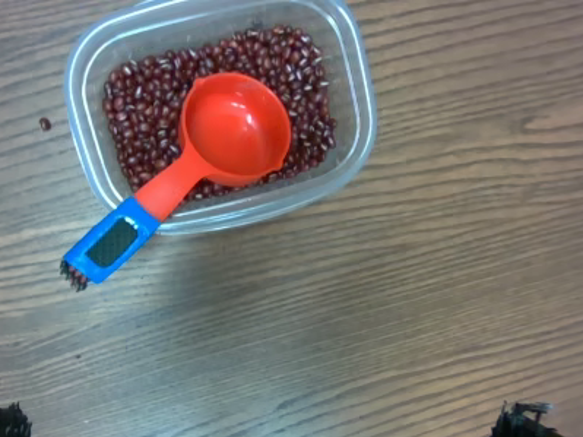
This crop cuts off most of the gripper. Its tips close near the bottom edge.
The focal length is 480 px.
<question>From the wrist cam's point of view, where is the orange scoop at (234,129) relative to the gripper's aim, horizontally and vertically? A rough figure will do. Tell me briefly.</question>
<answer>0.02 metres left and 0.03 metres up.</answer>
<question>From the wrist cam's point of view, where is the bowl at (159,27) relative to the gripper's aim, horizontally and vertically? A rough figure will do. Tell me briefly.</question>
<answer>0.05 metres left and 0.08 metres up.</answer>
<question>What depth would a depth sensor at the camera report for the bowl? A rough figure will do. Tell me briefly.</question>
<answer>It's about 0.25 metres away.</answer>
